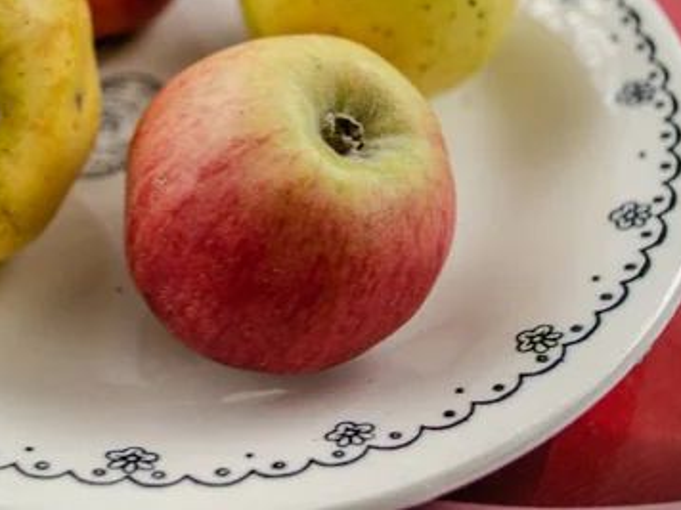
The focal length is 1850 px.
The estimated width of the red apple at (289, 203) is 65 mm.
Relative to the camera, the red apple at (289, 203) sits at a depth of 337 mm.
